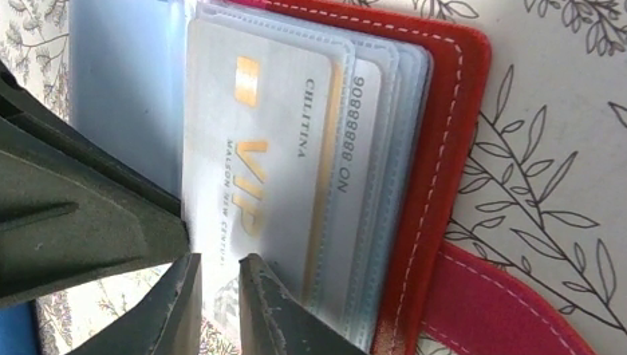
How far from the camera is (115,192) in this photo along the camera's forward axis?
16.0cm

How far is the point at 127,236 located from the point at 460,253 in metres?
0.092

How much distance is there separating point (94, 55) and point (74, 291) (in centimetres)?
13.8

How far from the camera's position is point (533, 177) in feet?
0.352

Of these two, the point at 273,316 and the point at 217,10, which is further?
the point at 217,10

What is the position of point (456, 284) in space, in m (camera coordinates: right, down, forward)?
(0.028, 0.022, 0.122)

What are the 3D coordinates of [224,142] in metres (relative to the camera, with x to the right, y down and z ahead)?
(-0.024, -0.009, 0.154)

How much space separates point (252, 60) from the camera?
0.141 meters

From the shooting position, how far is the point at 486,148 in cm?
11.2

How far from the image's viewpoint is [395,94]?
0.117 m

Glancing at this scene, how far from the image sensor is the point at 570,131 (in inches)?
4.00

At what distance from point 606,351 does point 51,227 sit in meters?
0.138

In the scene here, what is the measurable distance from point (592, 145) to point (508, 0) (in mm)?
28

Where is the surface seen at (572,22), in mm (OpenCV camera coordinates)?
(40, -24, 99)

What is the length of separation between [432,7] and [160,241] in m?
0.097

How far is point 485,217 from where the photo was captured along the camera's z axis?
11.5 cm

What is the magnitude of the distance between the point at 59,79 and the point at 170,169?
0.104 m

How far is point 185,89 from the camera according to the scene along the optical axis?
0.531 feet

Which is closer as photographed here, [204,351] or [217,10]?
[217,10]

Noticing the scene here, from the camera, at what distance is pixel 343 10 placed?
12.8 cm

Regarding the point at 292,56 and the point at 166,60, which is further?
the point at 166,60

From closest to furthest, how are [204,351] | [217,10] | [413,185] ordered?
1. [413,185]
2. [217,10]
3. [204,351]

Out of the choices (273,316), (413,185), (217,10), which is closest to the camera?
(273,316)
